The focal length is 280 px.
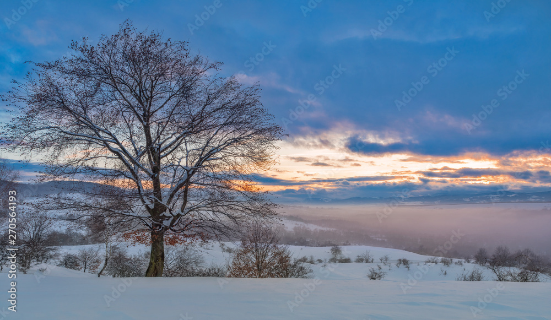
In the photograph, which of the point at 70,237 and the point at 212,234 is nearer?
the point at 212,234

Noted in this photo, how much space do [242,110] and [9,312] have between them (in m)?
8.19

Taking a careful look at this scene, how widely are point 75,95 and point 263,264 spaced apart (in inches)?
522

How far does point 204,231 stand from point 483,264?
2923 centimetres

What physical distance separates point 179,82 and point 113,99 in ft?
7.81

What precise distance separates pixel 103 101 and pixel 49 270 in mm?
17496

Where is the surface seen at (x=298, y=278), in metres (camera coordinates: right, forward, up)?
(0.72, 8.71, -3.72)

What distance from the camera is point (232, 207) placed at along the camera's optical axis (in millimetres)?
10305

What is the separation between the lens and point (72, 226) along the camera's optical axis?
927 centimetres

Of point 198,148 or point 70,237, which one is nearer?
point 198,148

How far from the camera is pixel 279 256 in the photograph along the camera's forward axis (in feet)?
58.0

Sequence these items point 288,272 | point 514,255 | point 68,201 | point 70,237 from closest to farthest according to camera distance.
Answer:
1. point 68,201
2. point 288,272
3. point 514,255
4. point 70,237

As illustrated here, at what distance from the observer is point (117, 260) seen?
926 inches

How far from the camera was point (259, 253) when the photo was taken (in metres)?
17.8

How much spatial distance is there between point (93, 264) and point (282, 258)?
26740mm

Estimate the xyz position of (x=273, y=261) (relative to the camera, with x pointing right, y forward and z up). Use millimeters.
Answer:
(-121, 17516, -6379)

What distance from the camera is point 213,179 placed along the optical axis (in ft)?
33.3

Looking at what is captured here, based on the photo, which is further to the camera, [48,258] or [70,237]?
[70,237]

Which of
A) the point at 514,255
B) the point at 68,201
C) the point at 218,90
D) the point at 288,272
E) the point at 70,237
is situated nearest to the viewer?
the point at 68,201

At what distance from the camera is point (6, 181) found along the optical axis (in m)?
23.8

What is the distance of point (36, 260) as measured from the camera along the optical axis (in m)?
24.8

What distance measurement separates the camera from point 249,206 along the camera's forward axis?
10391 mm

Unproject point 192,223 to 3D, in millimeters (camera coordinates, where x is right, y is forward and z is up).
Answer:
(-3014, 10117, -2323)
